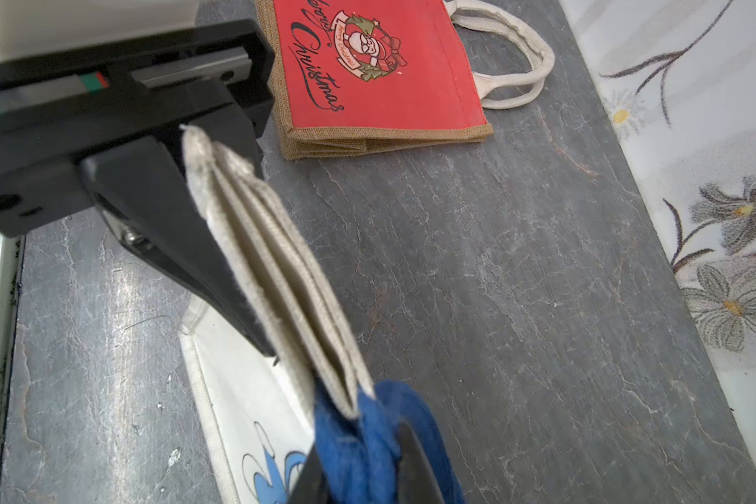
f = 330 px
Distance from the claw tips to the canvas bag at 275,262 is estimated at 0.06 metres.
